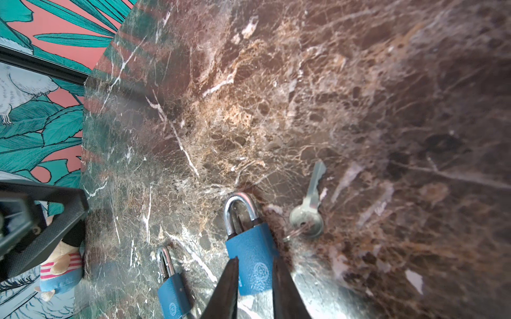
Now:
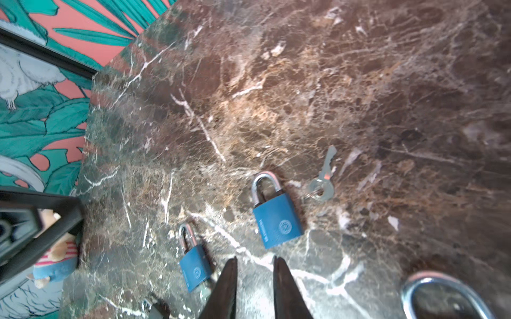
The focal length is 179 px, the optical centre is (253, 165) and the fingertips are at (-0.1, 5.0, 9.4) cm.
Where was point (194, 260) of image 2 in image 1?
[170, 293]
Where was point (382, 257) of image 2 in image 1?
out of view
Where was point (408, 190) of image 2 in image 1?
[438, 232]
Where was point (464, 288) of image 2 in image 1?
out of view
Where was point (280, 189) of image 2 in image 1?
[256, 218]
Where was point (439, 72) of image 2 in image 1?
[494, 32]
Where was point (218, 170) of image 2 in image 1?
[192, 186]
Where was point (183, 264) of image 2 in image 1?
[160, 296]
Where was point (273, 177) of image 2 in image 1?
[248, 201]
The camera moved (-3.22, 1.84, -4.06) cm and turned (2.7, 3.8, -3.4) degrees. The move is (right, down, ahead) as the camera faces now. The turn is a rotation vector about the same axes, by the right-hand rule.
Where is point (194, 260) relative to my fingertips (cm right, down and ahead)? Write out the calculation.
Same point in image 1: (170, 293)
Lens distortion: small
Without the rotation = (170, 293) rotated by (-2.7, -3.8, 3.4) degrees = (143, 305)
Parallax in x = 143 − 194 = -51 px
Pixels from centre = 143 − 253 = -110 px
Depth = (focal length × move right − pixels from centre × move ahead) / parallax = (179 × (-3.22) − (-110) × (-4.06)) / (-51) = (-576.38 − 446.6) / (-51) = -1022.98 / (-51) = 20.1 cm
Right of the camera ≈ -6.6 cm
Down from the camera ≈ 9.9 cm
From the fingertips = (right, down, depth) − fingertips = (-6.6, 9.9, 20.1) − (-0.1, 5.0, 9.4) = (-6.5, 4.9, 10.7) cm
Is that point where the fingertips would close? no
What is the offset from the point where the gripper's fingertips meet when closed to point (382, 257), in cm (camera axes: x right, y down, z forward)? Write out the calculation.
Same point in image 1: out of view, so can't triangulate
Depth by eye ≈ 12.1 cm
Right of the camera ≈ 8.7 cm
Down from the camera ≈ 5.8 cm
From the fingertips = (right, down, depth) − fingertips = (8.7, 5.8, 12.1) − (-0.1, 5.0, 9.4) = (8.8, 0.8, 2.7) cm
Is that point where the fingertips would close? no
